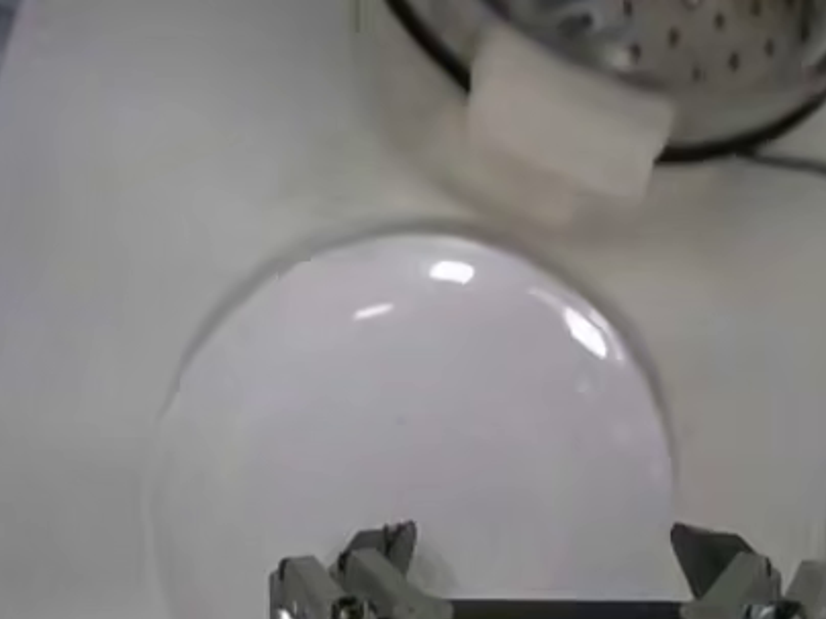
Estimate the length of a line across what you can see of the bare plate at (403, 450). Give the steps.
Actual size: about 31.3 cm
Opposite edges: (152, 511), (648, 387)
Size in the image = sqrt((648 - 152)^2 + (511 - 387)^2) = 511 px
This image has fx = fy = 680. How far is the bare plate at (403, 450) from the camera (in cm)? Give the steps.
Distance from the camera = focal length * actual size / size in the image = 680 * 31.3 / 511 = 41.7 cm
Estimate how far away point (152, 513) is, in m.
0.39
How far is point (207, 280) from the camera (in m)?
0.42
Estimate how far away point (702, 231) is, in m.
0.50
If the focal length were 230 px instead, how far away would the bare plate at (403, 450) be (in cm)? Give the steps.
Distance from the camera = focal length * actual size / size in the image = 230 * 31.3 / 511 = 14.1 cm
